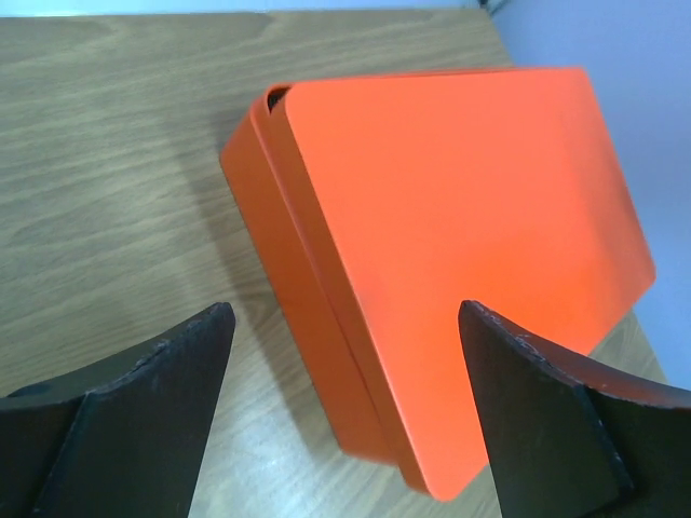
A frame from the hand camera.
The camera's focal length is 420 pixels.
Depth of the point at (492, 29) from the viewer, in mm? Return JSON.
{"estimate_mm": 455}
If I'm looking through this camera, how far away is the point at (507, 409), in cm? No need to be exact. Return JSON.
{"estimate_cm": 11}
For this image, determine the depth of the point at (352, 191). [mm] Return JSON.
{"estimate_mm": 191}
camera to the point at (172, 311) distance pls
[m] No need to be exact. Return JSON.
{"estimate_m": 0.20}
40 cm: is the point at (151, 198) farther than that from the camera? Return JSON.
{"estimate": false}
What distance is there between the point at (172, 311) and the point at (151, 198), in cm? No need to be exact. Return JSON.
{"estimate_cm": 6}
